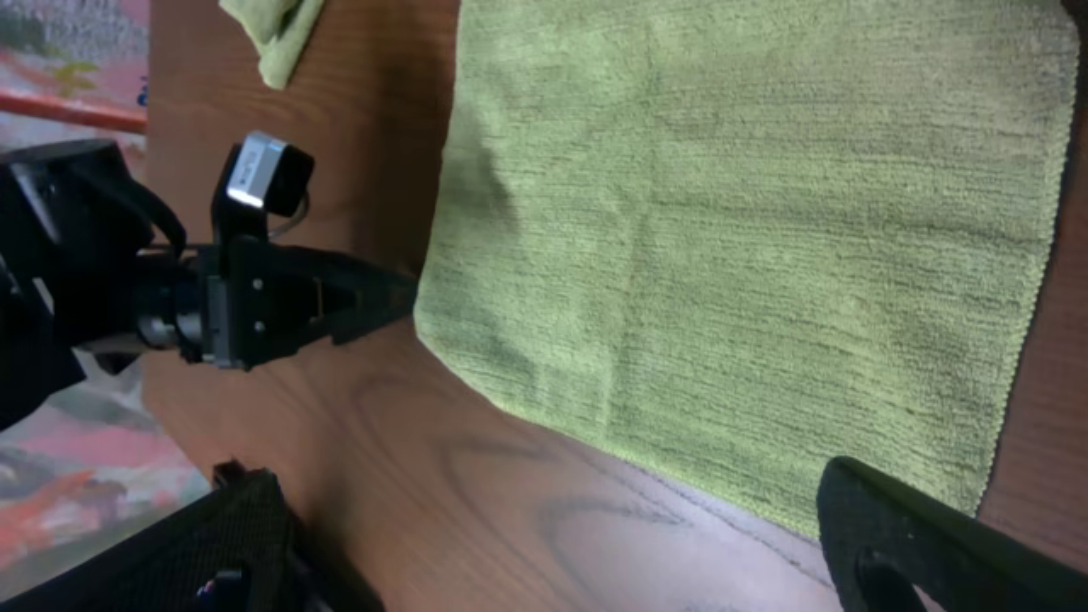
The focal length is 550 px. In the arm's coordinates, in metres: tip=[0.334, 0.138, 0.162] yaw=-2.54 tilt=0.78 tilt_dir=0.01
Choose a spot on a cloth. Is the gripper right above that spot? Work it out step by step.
Cloth: at (742, 235)
Where the gripper would land: (805, 379)
Error right in the image ~ -0.027 m
Error up in the image ~ 0.061 m
Image right, in the arm's axes = (cos(yaw), sin(yaw)) = (cos(-2.54), sin(-2.54)) = (-0.824, -0.566)
Image up, in the arm's axes = (-sin(yaw), cos(yaw)) = (0.566, -0.824)
Move = error right * image right + error up * image up = -0.027 * (-0.824, -0.566) + 0.061 * (0.566, -0.824) = (0.057, -0.035) m
Target = tip + move = (0.334, 0.138) + (0.057, -0.035) = (0.391, 0.103) m
Length of the move = sqrt(0.057**2 + (-0.035)**2) = 0.067 m
Lined up (within 0.02 m)? 0.067 >= 0.02, so no
